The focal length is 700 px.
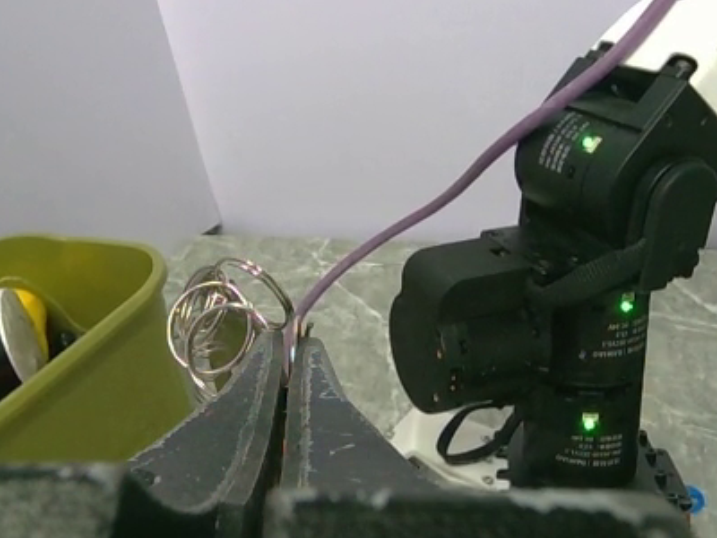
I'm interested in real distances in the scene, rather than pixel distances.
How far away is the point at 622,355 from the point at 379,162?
2.002 feet

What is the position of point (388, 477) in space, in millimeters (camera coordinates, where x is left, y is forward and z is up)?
(-3, 77, -23)

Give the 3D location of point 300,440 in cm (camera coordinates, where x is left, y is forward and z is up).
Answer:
(0.8, 9.0, -2.2)

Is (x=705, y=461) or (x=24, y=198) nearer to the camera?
(x=705, y=461)

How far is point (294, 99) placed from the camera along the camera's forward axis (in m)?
0.892

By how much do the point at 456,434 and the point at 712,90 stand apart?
219 mm

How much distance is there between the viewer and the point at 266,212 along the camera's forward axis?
3.292 feet

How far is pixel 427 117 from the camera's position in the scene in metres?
0.838

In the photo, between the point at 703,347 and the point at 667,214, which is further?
the point at 703,347

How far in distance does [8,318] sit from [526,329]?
1.423 feet

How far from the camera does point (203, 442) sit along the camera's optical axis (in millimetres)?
88

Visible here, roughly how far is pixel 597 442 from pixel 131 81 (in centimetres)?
73.0

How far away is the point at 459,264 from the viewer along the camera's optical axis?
30.2 centimetres

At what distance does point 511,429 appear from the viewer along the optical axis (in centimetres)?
37.7

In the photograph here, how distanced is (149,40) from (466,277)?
28.62 inches

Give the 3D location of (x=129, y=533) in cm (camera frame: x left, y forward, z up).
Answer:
(1.3, 3.8, -1.5)

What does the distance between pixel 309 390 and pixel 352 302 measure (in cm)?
66.9

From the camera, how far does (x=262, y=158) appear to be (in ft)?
3.139

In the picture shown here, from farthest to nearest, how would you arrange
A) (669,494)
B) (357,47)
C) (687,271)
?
(357,47)
(669,494)
(687,271)

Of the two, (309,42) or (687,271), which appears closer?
(687,271)

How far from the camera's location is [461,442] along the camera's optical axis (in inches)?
15.70

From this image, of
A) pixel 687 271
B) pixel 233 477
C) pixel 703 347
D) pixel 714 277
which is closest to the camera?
pixel 233 477

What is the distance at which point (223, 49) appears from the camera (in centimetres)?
89.0
